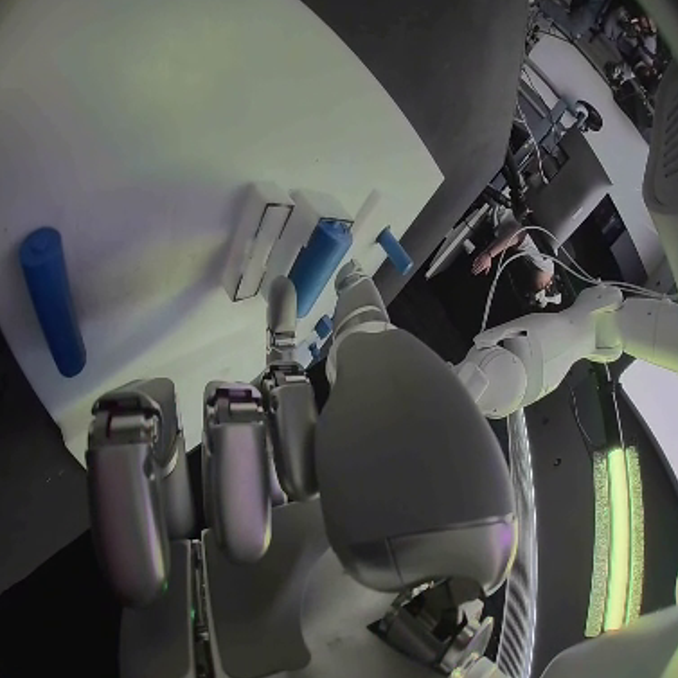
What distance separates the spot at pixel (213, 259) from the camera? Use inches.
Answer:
~4.4 inches
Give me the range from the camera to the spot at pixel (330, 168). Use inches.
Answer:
~5.1 inches
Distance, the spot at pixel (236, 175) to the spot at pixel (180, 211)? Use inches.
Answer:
~1.0 inches
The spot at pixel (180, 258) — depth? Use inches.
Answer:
~3.8 inches
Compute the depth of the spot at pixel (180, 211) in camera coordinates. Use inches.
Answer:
~3.2 inches
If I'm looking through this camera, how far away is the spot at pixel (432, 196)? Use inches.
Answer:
~12.4 inches
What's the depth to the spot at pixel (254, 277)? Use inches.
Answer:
~5.2 inches
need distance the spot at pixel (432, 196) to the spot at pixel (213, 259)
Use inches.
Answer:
~12.3 inches
